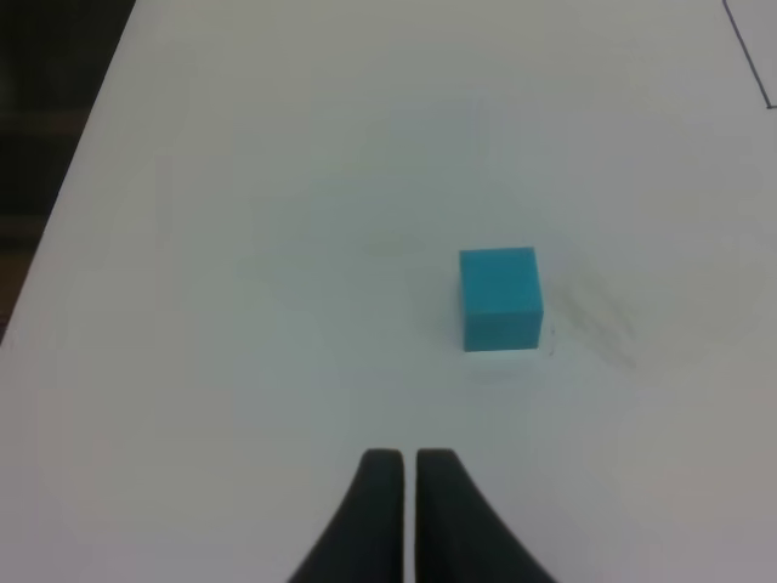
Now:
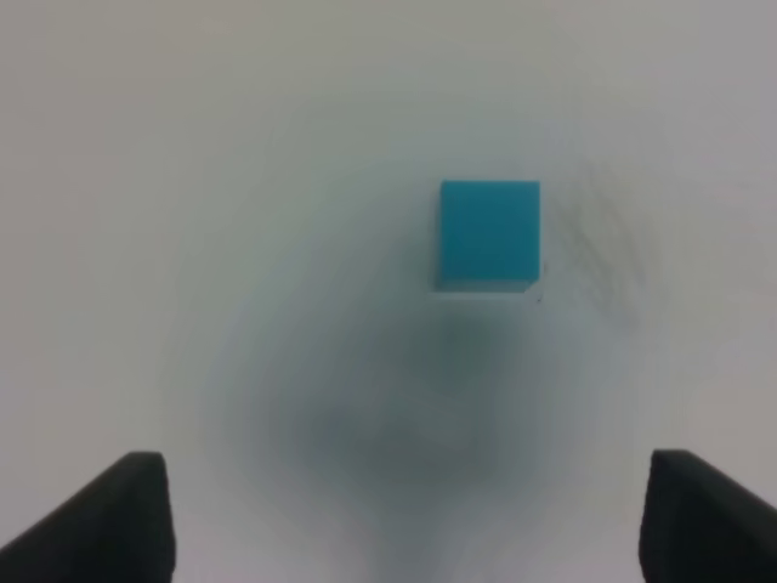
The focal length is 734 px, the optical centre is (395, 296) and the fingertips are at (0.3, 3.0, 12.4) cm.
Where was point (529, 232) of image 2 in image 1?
[532, 278]
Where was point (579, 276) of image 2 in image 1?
[581, 335]
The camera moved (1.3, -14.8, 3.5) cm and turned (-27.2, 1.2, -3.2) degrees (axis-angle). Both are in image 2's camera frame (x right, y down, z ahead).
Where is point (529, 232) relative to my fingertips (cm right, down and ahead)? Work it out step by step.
Same point in image 1: (532, 278)
Lens distortion: small
With the camera's turn undone = (532, 278) rotated by (27.2, -1.2, 3.2) degrees = (545, -94)
Parallax in y = -94 − 232 = -326 px
Pixels from centre = -94 − 296 = -390 px
Depth = (focal length × move down − pixels from centre × move ahead) ÷ parallax = (734 × (-14.8) − (-390) × 3.5) ÷ (-326) = (-10863.2 − (-1365)) ÷ (-326) = -9498.2 ÷ (-326) = 29.1 cm
Right of the camera = (x − centre x) × depth ÷ focal length = (529 − 395) × 29.1 ÷ 734 = 5.3 cm
Down from the camera = (y − centre y) × depth ÷ focal length = (232 − 296) × 29.1 ÷ 734 = -2.5 cm
Offset = (right, down, depth) − fingertips = (5.3, -2.5, 29.1) − (0.3, 3.0, 12.4) = (5.0, -5.5, 16.7) cm
If I closed now, would that point be between the fingertips? no
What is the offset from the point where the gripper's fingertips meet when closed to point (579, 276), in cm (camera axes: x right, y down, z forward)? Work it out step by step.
Same point in image 1: (581, 335)
Lens distortion: small
With the camera's turn undone = (581, 335) rotated by (27.2, -1.2, 3.2) degrees = (588, -21)
Parallax in y = -21 − 276 = -297 px
Pixels from centre = -21 − 296 = -317 px
Depth = (focal length × move down − pixels from centre × move ahead) ÷ parallax = (734 × (-14.8) − (-317) × 3.5) ÷ (-297) = (-10863.2 − (-1109.5)) ÷ (-297) = -9753.7 ÷ (-297) = 32.8 cm
Right of the camera = (x − centre x) × depth ÷ focal length = (579 − 395) × 32.8 ÷ 734 = 8.2 cm
Down from the camera = (y − centre y) × depth ÷ focal length = (276 − 296) × 32.8 ÷ 734 = -0.9 cm
Offset = (right, down, depth) − fingertips = (8.2, -0.9, 32.8) − (0.3, 3.0, 12.4) = (7.9, -3.9, 20.4) cm
If I closed now, would that point be between the fingertips? no
